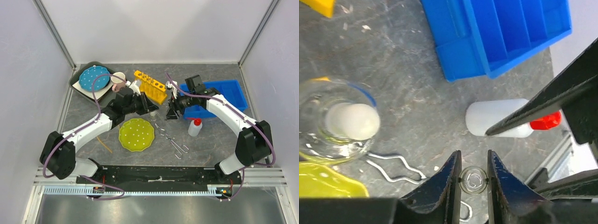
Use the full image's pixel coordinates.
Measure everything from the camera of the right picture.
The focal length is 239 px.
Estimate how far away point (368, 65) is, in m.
0.27
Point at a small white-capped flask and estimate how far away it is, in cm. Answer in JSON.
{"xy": [331, 123], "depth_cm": 17.9}
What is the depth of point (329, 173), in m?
0.23
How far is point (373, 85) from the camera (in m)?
0.28
